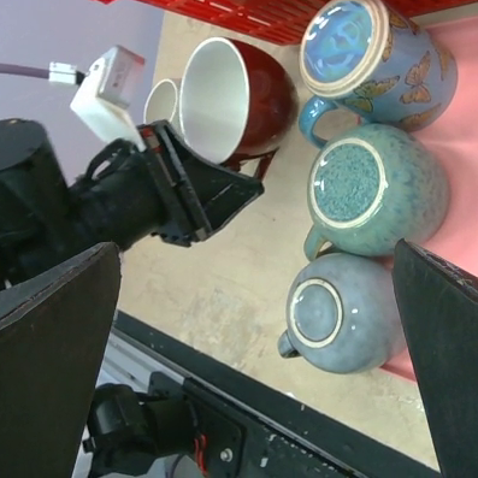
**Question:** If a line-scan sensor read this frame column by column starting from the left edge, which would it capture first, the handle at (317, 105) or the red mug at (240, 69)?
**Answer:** the red mug

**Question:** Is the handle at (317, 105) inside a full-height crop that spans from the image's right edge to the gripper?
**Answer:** yes

